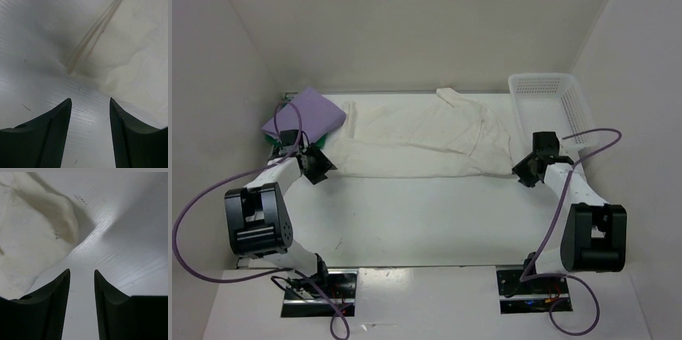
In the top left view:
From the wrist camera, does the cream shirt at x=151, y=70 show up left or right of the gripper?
From what I can see, right.
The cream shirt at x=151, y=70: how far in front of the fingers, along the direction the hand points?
Approximately 82 millimetres.
